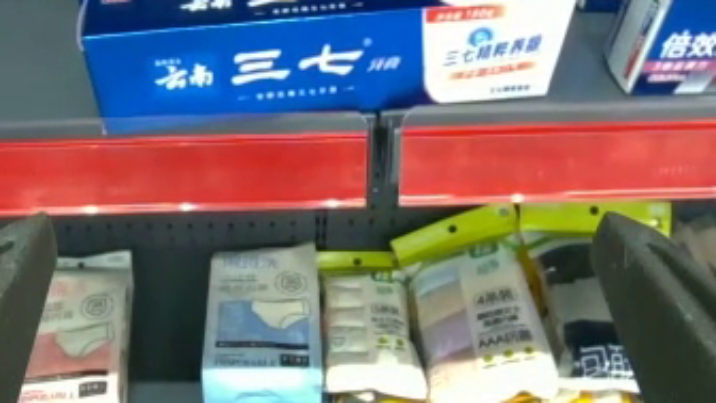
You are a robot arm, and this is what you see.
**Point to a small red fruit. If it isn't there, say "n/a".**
n/a

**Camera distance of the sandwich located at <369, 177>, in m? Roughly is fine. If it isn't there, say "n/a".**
n/a

